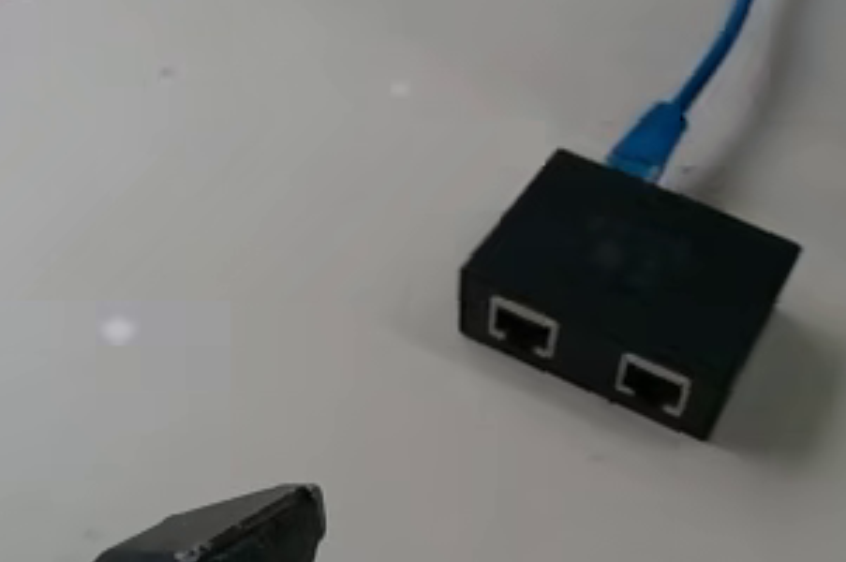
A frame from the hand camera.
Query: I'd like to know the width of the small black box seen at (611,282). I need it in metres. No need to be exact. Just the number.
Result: 0.05
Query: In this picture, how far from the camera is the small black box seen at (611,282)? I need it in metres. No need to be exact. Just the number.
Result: 0.20
